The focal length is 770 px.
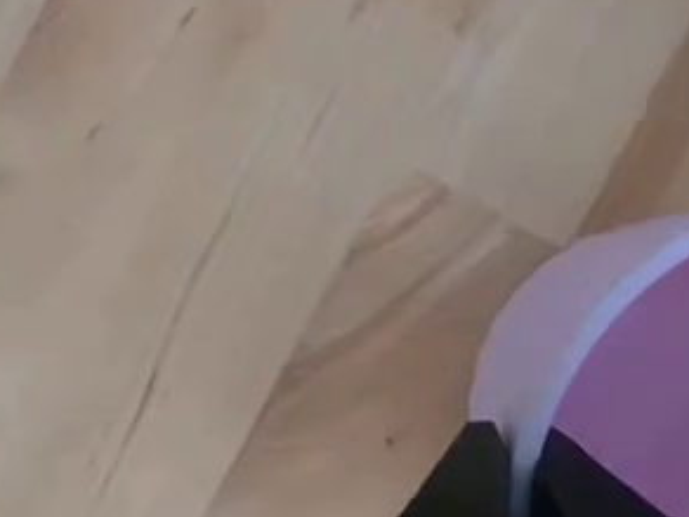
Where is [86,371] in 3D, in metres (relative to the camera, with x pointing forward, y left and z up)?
(0.190, 0.061, -0.027)

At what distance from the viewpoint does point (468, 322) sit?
0.18m

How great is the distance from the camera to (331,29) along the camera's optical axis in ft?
0.62

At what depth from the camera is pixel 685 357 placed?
14.5 centimetres

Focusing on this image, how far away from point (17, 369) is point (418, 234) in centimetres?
10.1

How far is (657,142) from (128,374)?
0.14 metres

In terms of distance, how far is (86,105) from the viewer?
0.20 m

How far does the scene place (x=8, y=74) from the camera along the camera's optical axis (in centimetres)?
19.7

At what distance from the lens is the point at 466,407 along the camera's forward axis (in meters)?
0.18

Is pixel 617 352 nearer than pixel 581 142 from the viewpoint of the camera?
Yes

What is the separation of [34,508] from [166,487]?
31 mm

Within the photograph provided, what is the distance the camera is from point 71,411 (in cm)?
19.0

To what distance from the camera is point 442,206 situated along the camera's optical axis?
0.607ft

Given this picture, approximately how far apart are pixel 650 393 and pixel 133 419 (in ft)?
0.39

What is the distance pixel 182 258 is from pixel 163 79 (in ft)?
0.14

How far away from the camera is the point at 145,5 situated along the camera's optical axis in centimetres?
19.5

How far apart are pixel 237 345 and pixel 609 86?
0.362 feet

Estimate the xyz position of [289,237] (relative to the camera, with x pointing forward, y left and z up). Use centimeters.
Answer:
(18.8, 1.3, 0.5)

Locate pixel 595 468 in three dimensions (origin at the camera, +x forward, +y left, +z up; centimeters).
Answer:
(8.4, -2.9, -2.4)

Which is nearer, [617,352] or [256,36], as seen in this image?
[617,352]

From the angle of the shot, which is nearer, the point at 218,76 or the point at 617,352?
the point at 617,352
